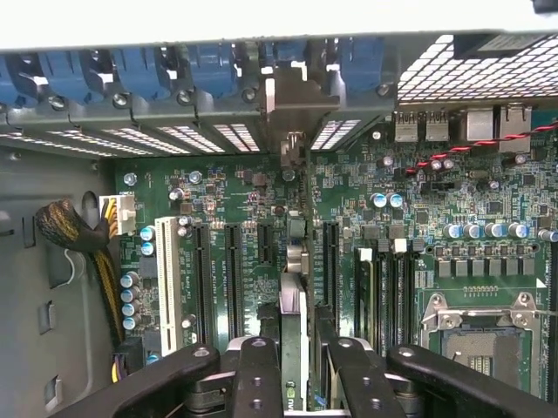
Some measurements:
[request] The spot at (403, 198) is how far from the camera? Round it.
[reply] 21 cm
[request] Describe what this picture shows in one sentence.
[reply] A black robot gripper reaches into an open metal computer case with a green motherboard, expansion slots, blue clips along one side and a bundle of power wires.
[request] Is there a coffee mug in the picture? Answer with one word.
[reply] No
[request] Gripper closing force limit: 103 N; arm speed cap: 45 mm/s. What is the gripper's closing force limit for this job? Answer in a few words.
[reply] 103 N
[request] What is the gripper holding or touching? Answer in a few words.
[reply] An expansion card with a metal bracket
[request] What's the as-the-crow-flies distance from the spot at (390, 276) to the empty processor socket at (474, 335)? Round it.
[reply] 7 cm
